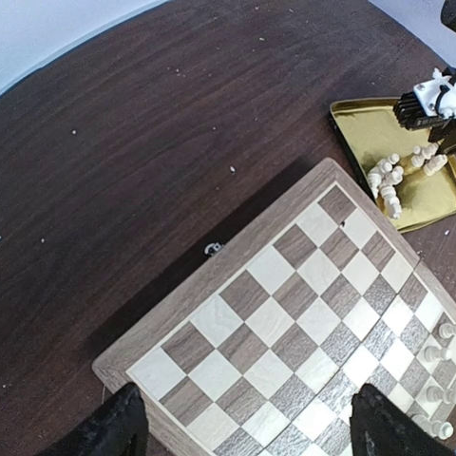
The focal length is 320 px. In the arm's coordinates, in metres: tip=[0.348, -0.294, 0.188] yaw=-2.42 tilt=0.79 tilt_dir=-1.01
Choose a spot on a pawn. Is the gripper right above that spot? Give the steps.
Pawn: pixel (447, 330)
Spot straight below the gripper: (218, 373)
Offset right in the picture ≈ 0.227 m
Offset up in the picture ≈ 0.025 m
Picture right, in the arm's axes = (cos(yaw), sin(yaw)) = (cos(-2.42), sin(-2.42)) = (-0.751, -0.661)
Picture up, in the arm's axes = (-sin(yaw), cos(yaw)) = (0.661, -0.751)
Move = offset right × picture right + offset up × picture up = 0.227 × (-0.751, -0.661) + 0.025 × (0.661, -0.751) = (-0.154, -0.169) m
Goal = tip + move = (0.348, -0.294) + (-0.154, -0.169) = (0.194, -0.463) m
Distance to move = √((-0.154)² + (-0.169)²) = 0.229 m
Lined up (within 0.02 m)? 0.229 ≥ 0.02, so no
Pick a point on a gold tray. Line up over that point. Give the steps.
Gold tray: pixel (371, 133)
Spot straight below the gripper: (218, 373)
Offset right in the picture ≈ 0.183 m
Offset up in the picture ≈ 0.269 m
Picture right, in the arm's axes = (cos(yaw), sin(yaw)) = (cos(-2.42), sin(-2.42)) = (-0.751, -0.661)
Picture up, in the arm's axes = (-sin(yaw), cos(yaw)) = (0.661, -0.751)
Move = offset right × picture right + offset up × picture up = 0.183 × (-0.751, -0.661) + 0.269 × (0.661, -0.751) = (0.040, -0.323) m
Goal = tip + move = (0.348, -0.294) + (0.040, -0.323) = (0.388, -0.617) m
Distance to move = √(0.040² + (-0.323)²) = 0.325 m
Lined up before moving (within 0.02 m)? 0.325 ≥ 0.02, so no
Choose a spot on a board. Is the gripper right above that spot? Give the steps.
Board: pixel (316, 306)
Spot straight below the gripper: (218, 373)
Offset right in the picture ≈ 0.082 m
Offset up in the picture ≈ 0.055 m
Picture right, in the arm's axes = (cos(yaw), sin(yaw)) = (cos(-2.42), sin(-2.42)) = (-0.751, -0.661)
Picture up, in the arm's axes = (-sin(yaw), cos(yaw)) = (0.661, -0.751)
Move = offset right × picture right + offset up × picture up = 0.082 × (-0.751, -0.661) + 0.055 × (0.661, -0.751) = (-0.025, -0.096) m
Goal = tip + move = (0.348, -0.294) + (-0.025, -0.096) = (0.323, -0.390) m
Distance to move = √((-0.025)² + (-0.096)²) = 0.099 m
Lined up (within 0.02 m)? 0.099 ≥ 0.02, so no
